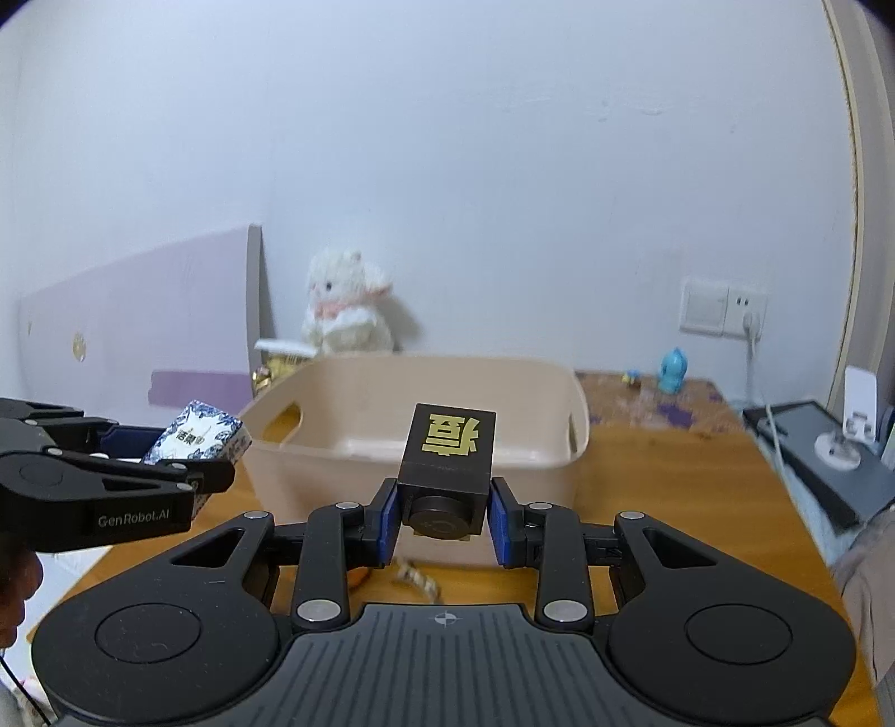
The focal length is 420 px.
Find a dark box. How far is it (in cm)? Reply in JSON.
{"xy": [448, 470], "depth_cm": 13.0}
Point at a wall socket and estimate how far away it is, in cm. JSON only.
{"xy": [722, 308], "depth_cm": 60.3}
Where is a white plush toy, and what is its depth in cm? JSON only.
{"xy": [347, 308], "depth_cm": 64.9}
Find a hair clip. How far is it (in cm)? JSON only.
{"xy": [417, 579], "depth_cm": 31.1}
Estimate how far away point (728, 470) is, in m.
0.419
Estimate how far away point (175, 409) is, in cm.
83.5
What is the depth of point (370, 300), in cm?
67.0
